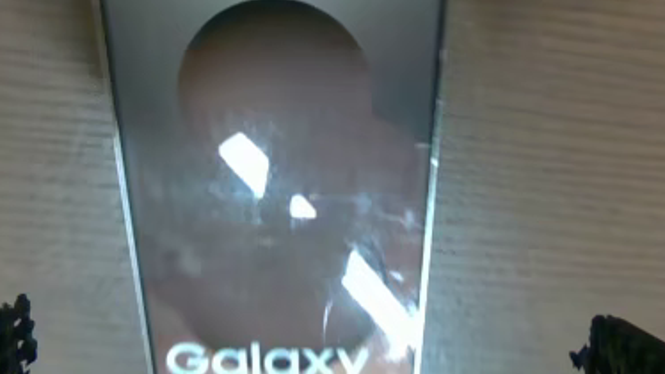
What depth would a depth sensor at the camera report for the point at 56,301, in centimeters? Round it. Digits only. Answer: 17
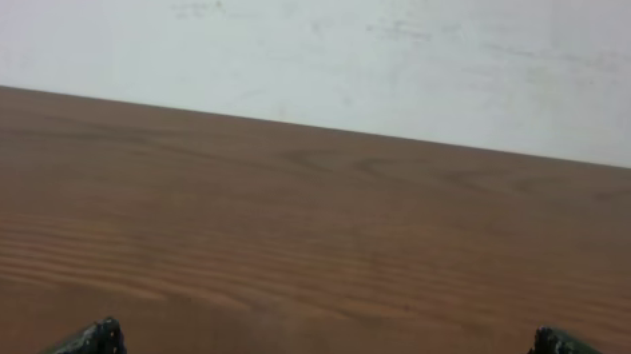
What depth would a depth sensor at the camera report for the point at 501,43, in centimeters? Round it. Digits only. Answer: 56
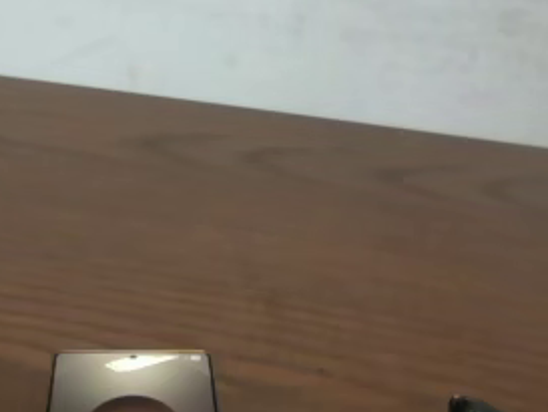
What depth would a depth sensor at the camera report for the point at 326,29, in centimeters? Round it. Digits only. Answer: 59
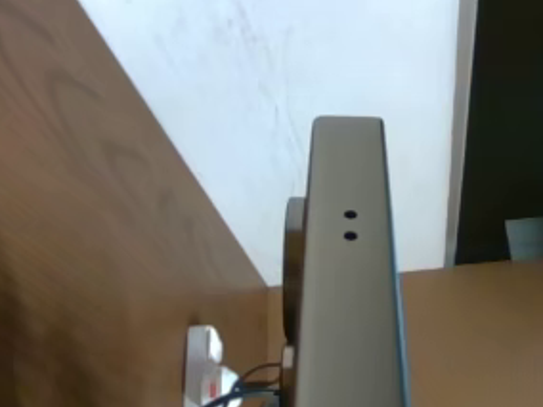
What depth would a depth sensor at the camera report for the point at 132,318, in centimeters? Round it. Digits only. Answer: 66
